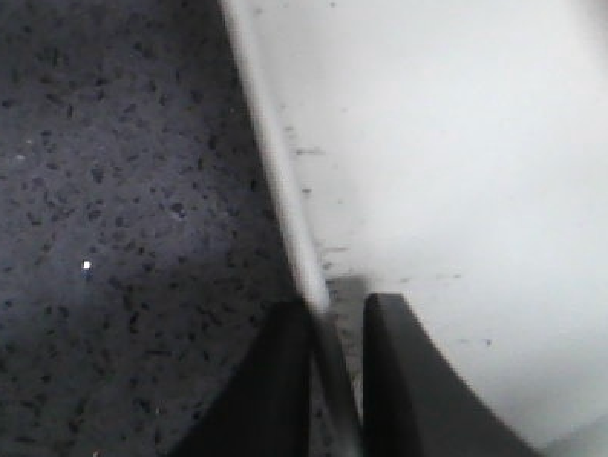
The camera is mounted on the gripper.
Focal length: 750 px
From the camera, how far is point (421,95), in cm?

Approx. 13.9 cm

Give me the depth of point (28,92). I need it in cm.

Approx. 14.2 cm

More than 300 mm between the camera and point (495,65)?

No

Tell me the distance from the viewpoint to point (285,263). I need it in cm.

Approx. 15.3 cm

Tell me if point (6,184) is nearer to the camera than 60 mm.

No

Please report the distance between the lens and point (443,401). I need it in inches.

Approx. 3.4 in

